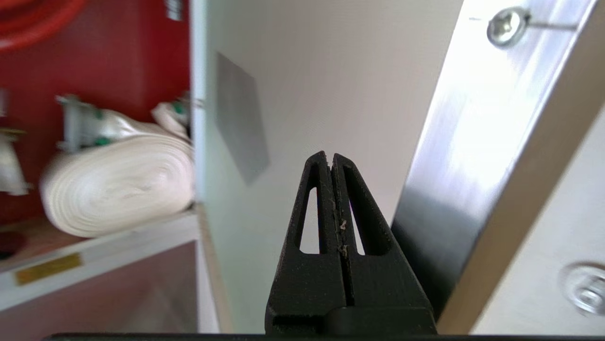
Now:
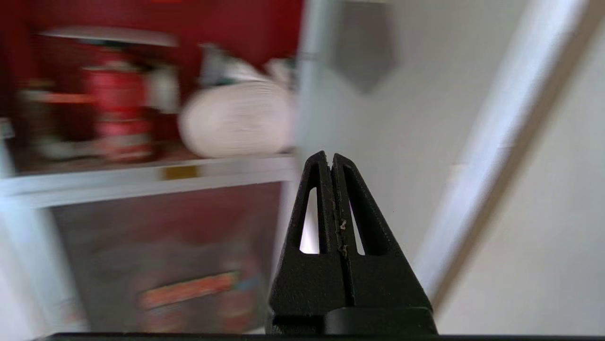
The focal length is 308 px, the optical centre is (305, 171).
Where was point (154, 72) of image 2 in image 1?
out of view
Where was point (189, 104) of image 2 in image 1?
[49, 177]
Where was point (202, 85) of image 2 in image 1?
[67, 150]
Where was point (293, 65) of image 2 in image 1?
[186, 110]
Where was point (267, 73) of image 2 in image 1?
[155, 122]
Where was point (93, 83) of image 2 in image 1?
out of view
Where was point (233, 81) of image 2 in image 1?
[109, 140]
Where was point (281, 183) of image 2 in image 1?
[191, 244]
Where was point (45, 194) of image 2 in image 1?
out of view
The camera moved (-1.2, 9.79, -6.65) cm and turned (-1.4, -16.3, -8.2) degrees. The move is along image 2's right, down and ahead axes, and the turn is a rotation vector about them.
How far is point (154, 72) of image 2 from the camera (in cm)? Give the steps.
Same point in image 1: out of view, so can't triangulate
Depth by eye ~ 66.1 cm
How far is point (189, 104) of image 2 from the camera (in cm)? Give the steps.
Same point in image 1: (49, 177)
Lens distortion: small
With the camera's turn undone = (49, 177) rotated by (1.4, 16.3, 8.2) degrees = (173, 144)
Parallax in y = 144 - 104 = 40 px
Pixels from centre = 144 - 171 = -27 px
Depth = (focal length * move down - pixels from centre * move ahead) / parallax = (308 * 9.79 - (-27) * (-6.65)) / 40 = (3015.32 - 179.55) / 40 = 2835.77 / 40 = 70.9 cm
